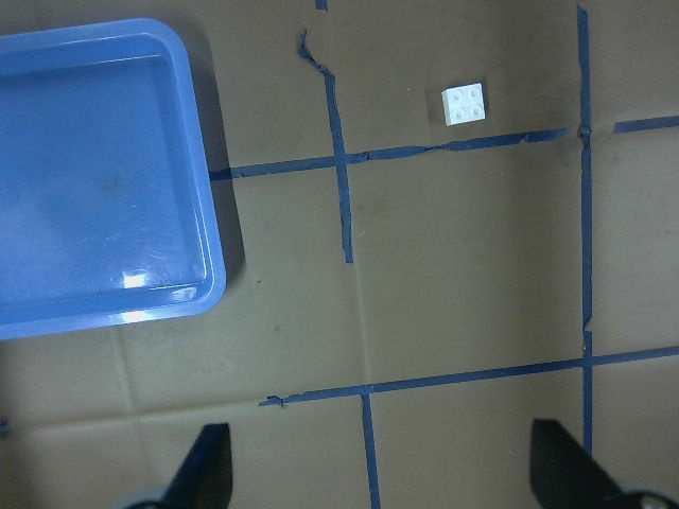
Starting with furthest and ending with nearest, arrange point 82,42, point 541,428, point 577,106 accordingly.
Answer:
point 577,106
point 82,42
point 541,428

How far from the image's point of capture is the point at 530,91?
1.527ft

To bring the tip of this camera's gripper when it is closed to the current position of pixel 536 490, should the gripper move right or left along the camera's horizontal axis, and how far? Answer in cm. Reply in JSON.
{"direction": "right", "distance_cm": 4.4}

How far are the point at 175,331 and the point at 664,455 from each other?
55.7cm

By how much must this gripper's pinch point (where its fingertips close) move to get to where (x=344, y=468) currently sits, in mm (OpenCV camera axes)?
(-12, 178, 378)

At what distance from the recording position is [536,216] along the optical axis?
0.490 m

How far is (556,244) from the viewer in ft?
1.628

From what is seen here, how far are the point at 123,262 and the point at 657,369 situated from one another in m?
0.570

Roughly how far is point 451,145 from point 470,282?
0.456 feet

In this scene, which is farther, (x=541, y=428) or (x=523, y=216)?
(x=523, y=216)

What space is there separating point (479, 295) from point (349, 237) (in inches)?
5.78

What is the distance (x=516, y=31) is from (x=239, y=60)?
0.845ft

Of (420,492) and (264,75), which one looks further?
(420,492)

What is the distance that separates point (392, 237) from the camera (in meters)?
0.488

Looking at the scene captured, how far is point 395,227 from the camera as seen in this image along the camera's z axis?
48.6 cm

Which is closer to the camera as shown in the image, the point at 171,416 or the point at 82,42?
the point at 82,42

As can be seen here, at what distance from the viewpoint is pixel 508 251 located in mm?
496

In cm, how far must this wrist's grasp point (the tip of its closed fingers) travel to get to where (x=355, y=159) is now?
34.6

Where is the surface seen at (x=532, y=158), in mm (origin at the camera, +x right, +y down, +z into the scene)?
(182, -90, 478)

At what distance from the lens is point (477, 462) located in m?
0.542

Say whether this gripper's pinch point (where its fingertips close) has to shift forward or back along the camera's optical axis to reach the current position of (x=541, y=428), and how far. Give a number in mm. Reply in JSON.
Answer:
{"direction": "back", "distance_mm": 21}

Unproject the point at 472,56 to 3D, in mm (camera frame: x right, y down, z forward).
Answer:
(118, -182, 457)

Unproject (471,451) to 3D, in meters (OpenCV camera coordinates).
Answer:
(0.138, 0.220, 0.539)

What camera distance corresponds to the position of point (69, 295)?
0.488 metres

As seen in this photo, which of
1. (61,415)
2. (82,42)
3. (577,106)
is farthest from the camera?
(61,415)

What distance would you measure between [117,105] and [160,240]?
0.131m

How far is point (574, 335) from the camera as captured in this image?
51.7 centimetres
